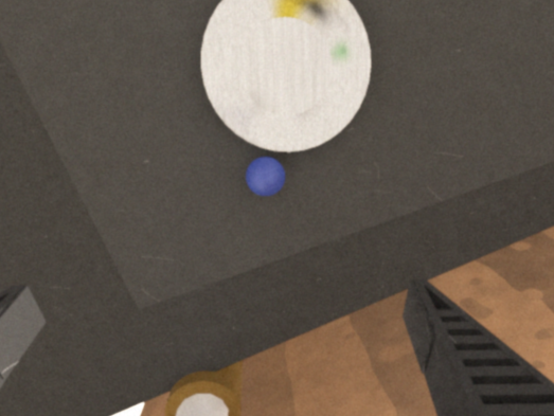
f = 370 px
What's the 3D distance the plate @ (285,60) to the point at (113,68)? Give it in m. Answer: 0.167m
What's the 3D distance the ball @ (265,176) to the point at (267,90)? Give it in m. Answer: 0.089m
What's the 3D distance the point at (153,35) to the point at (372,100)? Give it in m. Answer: 0.226m
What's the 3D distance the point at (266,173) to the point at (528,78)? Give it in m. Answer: 0.300m
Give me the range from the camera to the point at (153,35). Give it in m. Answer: 0.360m
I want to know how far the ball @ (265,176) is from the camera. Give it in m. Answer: 0.361m
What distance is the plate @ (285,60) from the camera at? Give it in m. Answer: 0.369m
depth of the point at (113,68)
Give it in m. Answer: 0.365m
